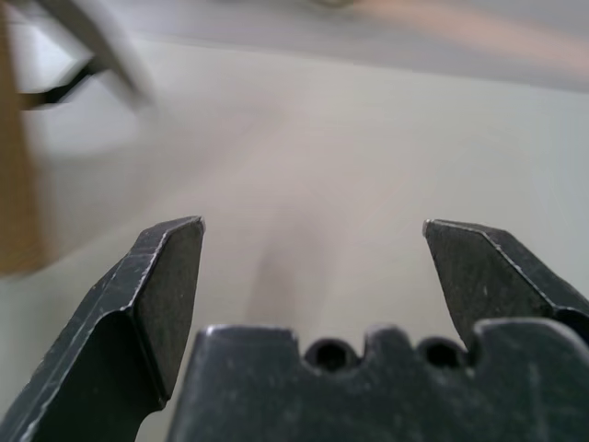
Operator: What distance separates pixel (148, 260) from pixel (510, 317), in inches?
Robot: 2.7 inches
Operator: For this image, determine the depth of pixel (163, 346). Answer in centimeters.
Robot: Maybe 6.7 centimeters.
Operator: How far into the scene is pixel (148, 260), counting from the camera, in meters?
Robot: Close to 0.068 meters.
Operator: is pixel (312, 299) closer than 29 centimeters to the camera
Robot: yes
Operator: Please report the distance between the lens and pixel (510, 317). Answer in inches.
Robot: It's about 2.6 inches away.
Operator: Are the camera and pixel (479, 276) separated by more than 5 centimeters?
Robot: yes
